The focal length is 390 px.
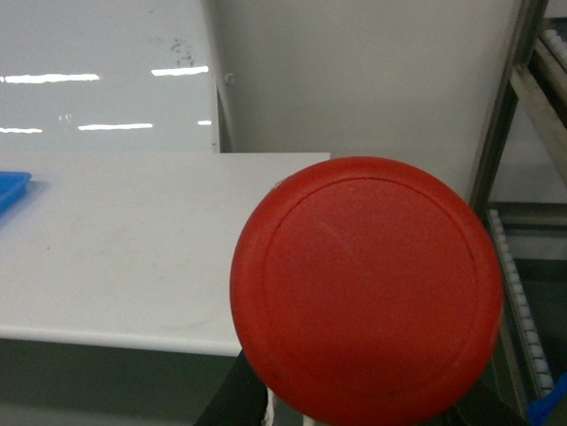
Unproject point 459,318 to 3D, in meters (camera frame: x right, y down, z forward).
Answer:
(0.029, 0.017, 0.061)

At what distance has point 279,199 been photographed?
0.216 feet

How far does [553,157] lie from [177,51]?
0.77m

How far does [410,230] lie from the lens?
6.3 cm

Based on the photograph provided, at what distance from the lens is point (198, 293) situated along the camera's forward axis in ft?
1.75

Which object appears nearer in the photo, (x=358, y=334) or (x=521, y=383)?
(x=358, y=334)

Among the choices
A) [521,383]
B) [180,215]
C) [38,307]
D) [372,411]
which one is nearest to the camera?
[372,411]

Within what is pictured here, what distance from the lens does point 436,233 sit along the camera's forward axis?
63mm

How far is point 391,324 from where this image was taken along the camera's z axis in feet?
0.20

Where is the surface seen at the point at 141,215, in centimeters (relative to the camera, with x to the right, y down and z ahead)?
(-25.2, 0.5, 70.3)

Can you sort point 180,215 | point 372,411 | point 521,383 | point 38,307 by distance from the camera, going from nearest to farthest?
point 372,411
point 38,307
point 180,215
point 521,383

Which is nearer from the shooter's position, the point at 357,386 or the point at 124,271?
the point at 357,386

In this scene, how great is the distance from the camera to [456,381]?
60 mm

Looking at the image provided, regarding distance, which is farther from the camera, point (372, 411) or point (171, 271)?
point (171, 271)

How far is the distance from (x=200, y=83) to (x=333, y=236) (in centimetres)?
87.8

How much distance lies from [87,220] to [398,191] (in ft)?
2.43

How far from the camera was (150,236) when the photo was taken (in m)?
0.65

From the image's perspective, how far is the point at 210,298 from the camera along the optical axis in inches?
20.69

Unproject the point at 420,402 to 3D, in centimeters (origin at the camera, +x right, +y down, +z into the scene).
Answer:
(2.2, 3.0, 6.0)

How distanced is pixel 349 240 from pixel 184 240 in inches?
23.60

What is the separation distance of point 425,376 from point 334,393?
0.01 meters

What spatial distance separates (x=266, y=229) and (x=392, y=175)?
0.075 feet

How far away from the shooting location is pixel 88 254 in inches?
24.73
